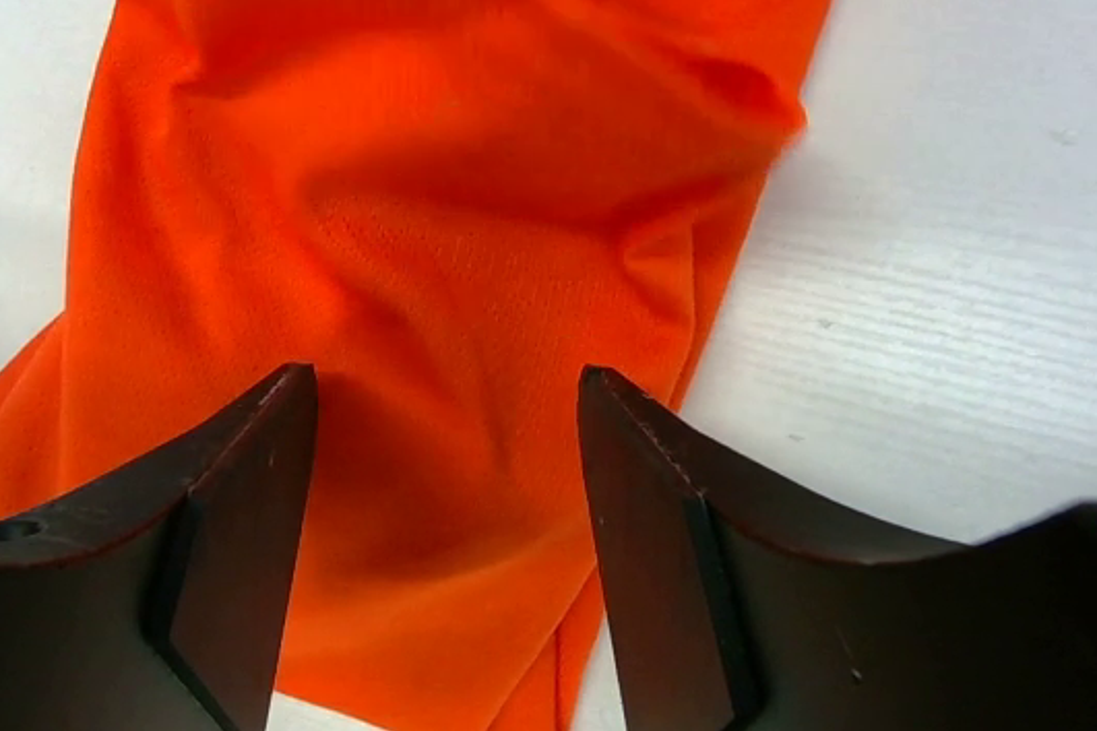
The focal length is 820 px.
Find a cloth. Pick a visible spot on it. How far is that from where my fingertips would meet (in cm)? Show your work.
Where the fingertips would meet: at (443, 383), depth ≈ 14.9 cm
Cloth: at (443, 106), depth ≈ 13.6 cm
Ahead = object depth - fingertip depth = 13.6 - 14.9 = -1.3 cm
Right of the fingertips ≈ 0.0 cm
Down from the fingertips ≈ -4.8 cm
Straight-line distance = sqrt(ahead^2 + right^2 + down^2) = sqrt((-1.3)^2 + 0.0^2 + (-4.8)^2) = 5.0 cm
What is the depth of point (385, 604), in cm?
16.1
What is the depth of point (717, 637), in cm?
6.9
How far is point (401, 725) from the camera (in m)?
0.180
